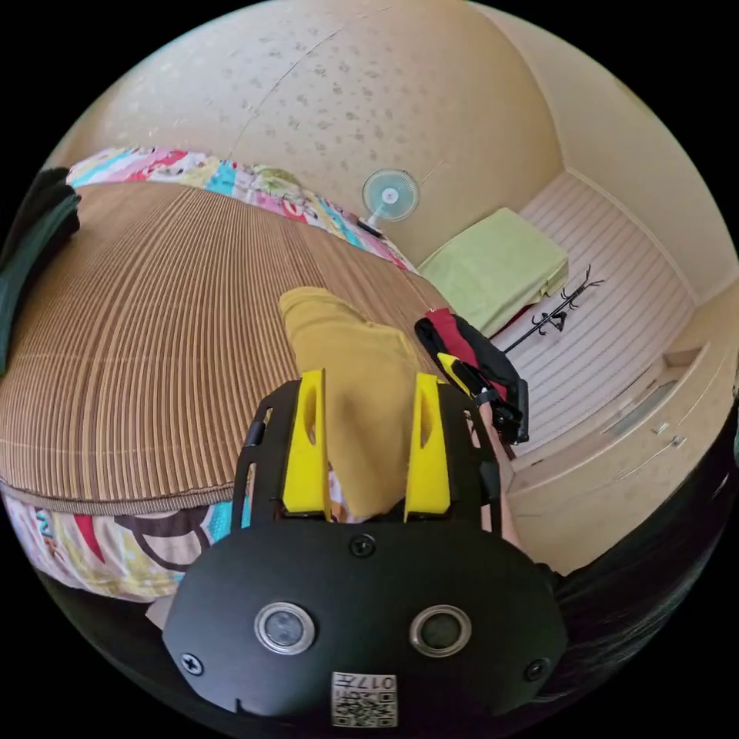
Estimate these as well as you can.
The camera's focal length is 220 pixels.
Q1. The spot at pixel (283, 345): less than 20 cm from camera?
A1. no

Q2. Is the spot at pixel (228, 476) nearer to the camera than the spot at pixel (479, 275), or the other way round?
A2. the spot at pixel (228, 476)

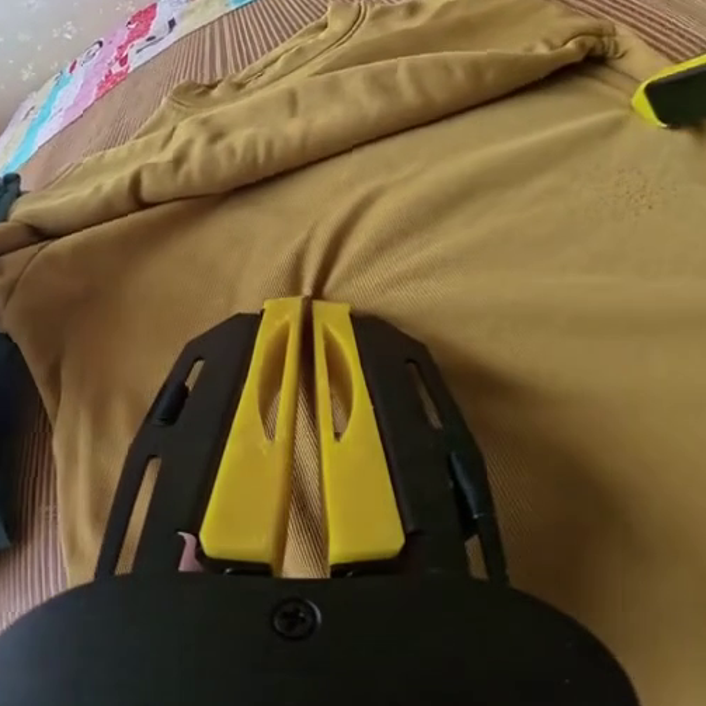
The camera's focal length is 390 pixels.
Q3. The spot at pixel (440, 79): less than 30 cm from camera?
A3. yes

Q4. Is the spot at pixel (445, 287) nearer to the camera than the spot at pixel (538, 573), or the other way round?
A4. the spot at pixel (538, 573)

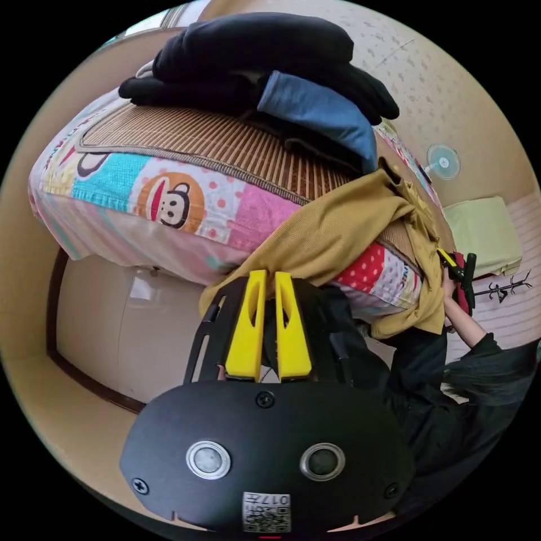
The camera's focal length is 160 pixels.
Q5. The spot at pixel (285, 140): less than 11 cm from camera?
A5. no

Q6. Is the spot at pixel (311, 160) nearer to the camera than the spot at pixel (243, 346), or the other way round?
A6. the spot at pixel (243, 346)

